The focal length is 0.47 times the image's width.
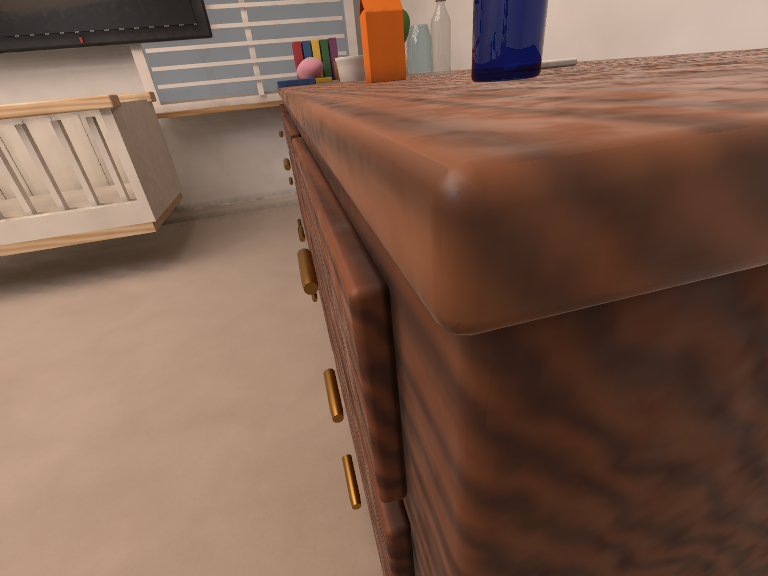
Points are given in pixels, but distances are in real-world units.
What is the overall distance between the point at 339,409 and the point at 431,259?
60.2 centimetres

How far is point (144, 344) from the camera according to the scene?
169.1 cm

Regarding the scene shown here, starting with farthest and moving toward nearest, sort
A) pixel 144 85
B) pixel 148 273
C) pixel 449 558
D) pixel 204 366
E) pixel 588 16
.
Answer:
1. pixel 144 85
2. pixel 148 273
3. pixel 204 366
4. pixel 588 16
5. pixel 449 558

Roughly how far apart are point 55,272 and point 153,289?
3.076 ft

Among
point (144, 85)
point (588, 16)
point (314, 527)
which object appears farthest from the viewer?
point (144, 85)

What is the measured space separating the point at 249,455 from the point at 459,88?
1151 millimetres

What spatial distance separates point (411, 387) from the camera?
0.26 metres

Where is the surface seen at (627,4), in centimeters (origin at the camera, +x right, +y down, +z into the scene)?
(63.2, -73.6, 97.3)

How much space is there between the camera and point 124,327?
1.83 metres

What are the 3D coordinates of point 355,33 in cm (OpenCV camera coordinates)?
(-21.8, -195.0, 287.0)

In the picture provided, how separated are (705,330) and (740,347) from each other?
0.03 m

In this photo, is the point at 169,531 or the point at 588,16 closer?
the point at 169,531

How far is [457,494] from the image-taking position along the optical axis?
0.20m

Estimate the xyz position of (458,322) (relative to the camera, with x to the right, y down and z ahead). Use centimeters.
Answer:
(2.0, 0.9, 10.1)

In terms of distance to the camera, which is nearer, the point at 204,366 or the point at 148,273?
the point at 204,366

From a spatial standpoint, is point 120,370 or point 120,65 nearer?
point 120,370

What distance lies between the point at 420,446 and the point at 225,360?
1456 millimetres

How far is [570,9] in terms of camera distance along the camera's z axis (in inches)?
45.38

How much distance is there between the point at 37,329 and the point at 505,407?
249.7 centimetres

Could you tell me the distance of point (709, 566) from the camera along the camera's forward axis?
33.4cm

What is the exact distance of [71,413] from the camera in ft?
4.44

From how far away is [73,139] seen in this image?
2.45 metres

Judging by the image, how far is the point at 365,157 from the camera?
0.15 m
